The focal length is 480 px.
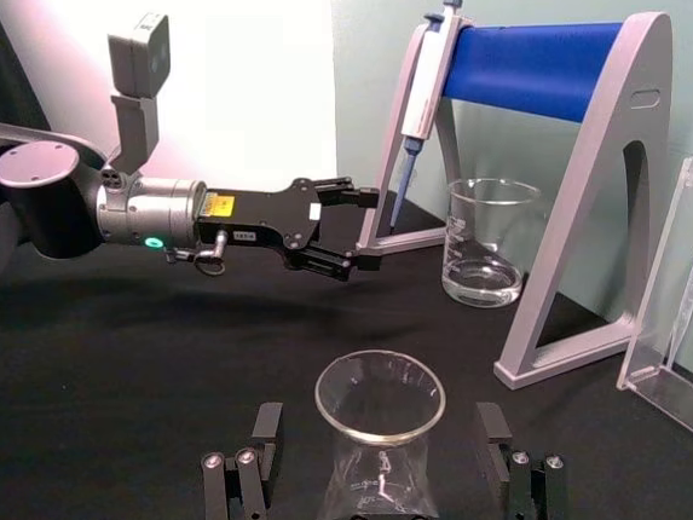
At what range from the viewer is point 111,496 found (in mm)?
296

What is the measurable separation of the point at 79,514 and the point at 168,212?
209 millimetres

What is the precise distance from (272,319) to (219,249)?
5.16 inches

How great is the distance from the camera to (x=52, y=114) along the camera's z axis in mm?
862

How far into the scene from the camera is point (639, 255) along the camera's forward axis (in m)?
0.394

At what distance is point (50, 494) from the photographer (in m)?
0.298

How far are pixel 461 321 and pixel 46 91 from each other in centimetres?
82.1

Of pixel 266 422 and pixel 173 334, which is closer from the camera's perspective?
pixel 266 422

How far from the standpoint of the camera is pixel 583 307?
494 millimetres

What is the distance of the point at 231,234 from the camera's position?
0.380 m

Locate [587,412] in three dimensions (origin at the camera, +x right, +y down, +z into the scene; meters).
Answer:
(0.183, 0.116, 0.353)

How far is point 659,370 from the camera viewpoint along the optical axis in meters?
0.376

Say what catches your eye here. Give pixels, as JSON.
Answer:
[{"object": "flask", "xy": [381, 478]}]

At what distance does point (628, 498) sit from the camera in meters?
0.286

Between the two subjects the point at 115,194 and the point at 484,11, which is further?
the point at 484,11

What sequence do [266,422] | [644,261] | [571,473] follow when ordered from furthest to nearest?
1. [644,261]
2. [571,473]
3. [266,422]

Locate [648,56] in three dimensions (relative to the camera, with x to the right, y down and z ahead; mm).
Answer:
(195, -131, 301)

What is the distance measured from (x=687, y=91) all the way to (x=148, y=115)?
1.322 ft
